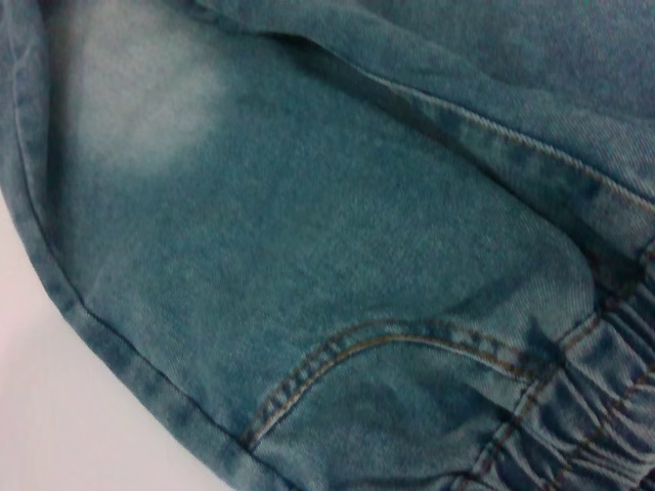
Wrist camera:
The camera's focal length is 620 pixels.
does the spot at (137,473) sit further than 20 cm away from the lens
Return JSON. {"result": true}
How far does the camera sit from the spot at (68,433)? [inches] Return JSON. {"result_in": 11.1}
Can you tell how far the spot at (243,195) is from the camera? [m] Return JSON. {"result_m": 0.288}
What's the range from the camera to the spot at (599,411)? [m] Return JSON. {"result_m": 0.212}
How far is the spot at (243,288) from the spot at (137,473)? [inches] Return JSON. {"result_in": 3.5}
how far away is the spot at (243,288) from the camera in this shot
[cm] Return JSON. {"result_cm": 27.4}
